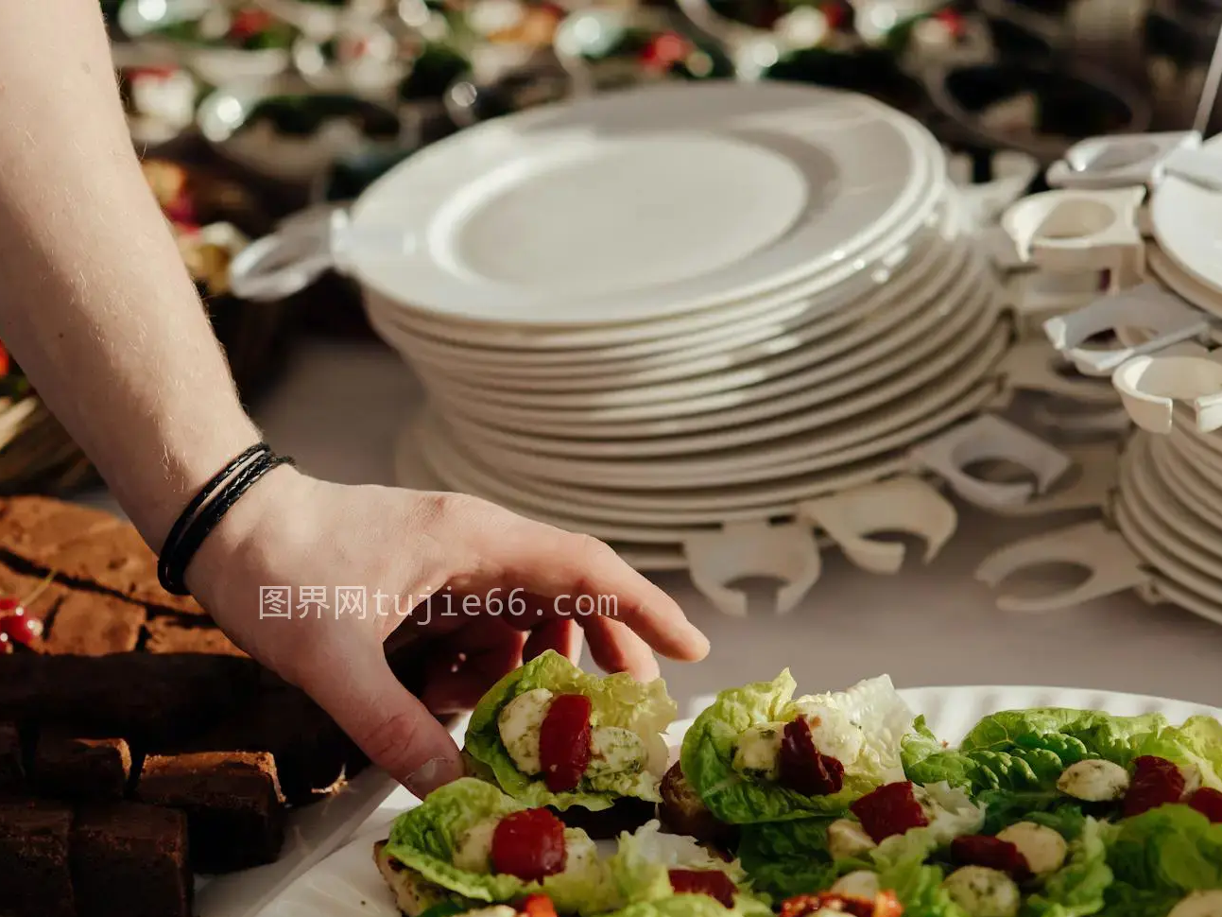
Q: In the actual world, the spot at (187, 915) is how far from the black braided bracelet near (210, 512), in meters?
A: 0.136 meters
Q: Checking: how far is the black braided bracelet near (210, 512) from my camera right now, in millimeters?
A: 859 millimeters
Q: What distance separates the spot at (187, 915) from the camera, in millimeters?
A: 805 millimeters
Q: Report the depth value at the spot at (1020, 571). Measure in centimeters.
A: 95.8 centimeters
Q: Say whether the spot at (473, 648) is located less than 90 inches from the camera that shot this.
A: Yep
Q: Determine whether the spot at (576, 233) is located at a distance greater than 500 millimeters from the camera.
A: Yep
